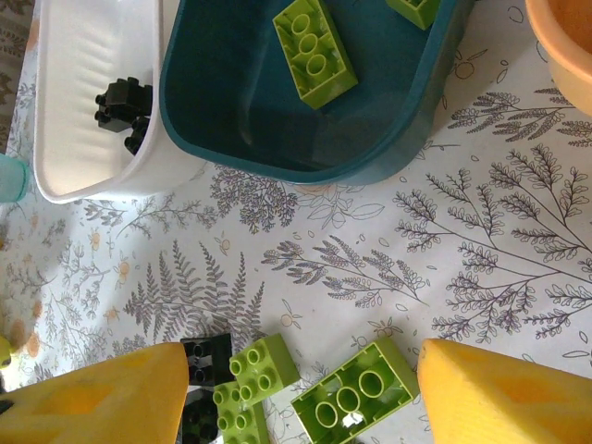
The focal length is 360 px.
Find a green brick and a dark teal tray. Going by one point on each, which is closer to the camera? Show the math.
Green brick: at (321, 69), depth ≈ 20.9 cm
Dark teal tray: at (235, 113), depth ≈ 26.0 cm
Depths: 20.9 < 26.0
Closer to the camera: green brick
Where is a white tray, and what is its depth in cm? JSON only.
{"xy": [95, 42], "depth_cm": 35.7}
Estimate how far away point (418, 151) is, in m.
0.187
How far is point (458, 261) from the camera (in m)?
0.184
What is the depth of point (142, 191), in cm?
28.3
